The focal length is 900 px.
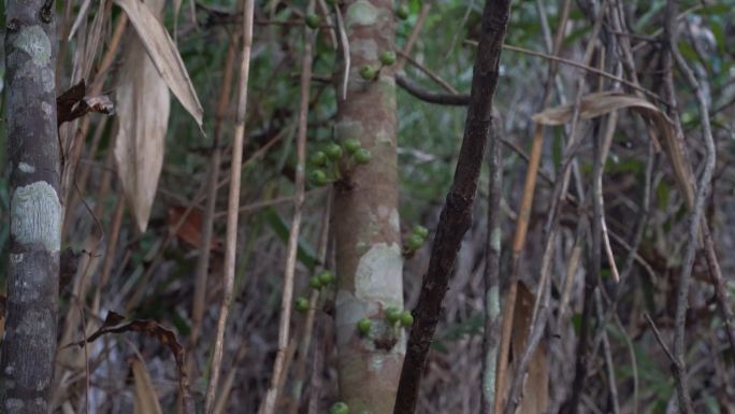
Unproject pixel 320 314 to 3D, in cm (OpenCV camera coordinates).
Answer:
(-7, 15, 127)

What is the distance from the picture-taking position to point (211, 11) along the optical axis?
5.53ft

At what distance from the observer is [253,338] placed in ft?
7.45

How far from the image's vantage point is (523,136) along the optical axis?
99.0 inches

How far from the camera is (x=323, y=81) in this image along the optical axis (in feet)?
4.75

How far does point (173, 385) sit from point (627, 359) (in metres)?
0.97

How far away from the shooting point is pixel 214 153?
1570 mm

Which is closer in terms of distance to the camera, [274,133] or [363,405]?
[363,405]

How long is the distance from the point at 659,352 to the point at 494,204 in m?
1.09

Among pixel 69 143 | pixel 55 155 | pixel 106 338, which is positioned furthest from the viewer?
pixel 106 338

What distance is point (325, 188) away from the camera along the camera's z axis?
1.81 metres

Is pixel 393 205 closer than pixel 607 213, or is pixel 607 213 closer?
pixel 393 205

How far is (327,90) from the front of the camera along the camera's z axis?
2.18 meters

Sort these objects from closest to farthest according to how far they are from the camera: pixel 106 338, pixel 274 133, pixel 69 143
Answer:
pixel 69 143 → pixel 106 338 → pixel 274 133

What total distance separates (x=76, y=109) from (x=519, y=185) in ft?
5.52

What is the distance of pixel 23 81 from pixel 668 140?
0.94m

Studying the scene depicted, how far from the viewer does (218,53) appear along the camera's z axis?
2.15 m

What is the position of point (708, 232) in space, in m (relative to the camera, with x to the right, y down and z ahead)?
(0.50, 0.04, 1.31)

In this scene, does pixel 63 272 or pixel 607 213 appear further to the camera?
pixel 607 213

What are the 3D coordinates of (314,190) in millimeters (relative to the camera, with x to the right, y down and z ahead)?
(-110, -33, 1854)

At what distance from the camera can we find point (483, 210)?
2.42 meters

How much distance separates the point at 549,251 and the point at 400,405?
1.47 ft

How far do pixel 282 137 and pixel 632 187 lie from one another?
1065 mm
